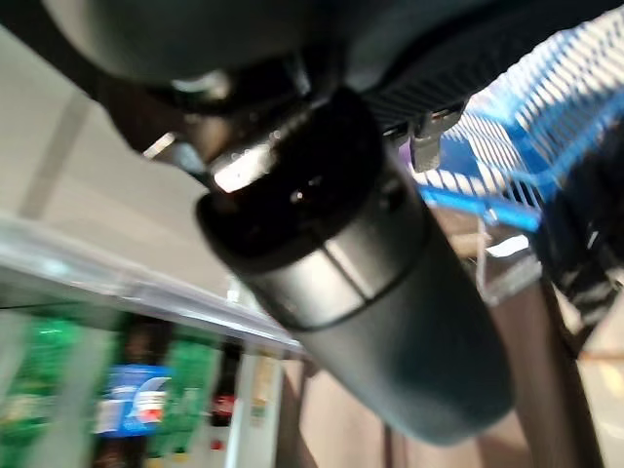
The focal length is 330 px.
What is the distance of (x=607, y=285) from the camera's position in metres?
0.375

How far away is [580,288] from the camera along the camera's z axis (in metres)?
0.391

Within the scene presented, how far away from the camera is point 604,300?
1.240 feet

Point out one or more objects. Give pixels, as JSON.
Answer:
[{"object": "basket", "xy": [526, 136]}]
